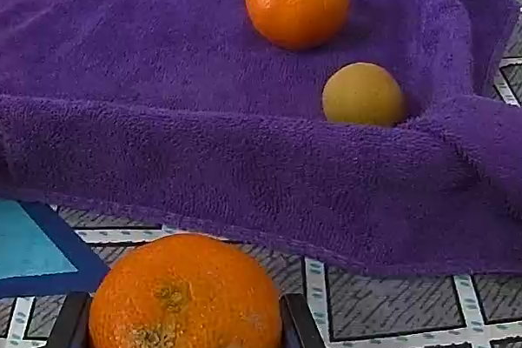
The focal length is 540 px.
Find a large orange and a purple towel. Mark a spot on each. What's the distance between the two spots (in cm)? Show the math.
Large orange: at (186, 311), depth ≈ 9.4 cm
Purple towel: at (89, 59), depth ≈ 22.9 cm
Offset across the image ≈ 8.5 cm
Depth offset = 22.9 − 9.4 = 13.5 cm
Straight-line distance = √(offset across the image² + depth offset²) = √(8.5² + 13.5²) = 16.0 cm
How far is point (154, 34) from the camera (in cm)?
23.5
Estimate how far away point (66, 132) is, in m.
0.155
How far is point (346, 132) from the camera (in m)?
0.131
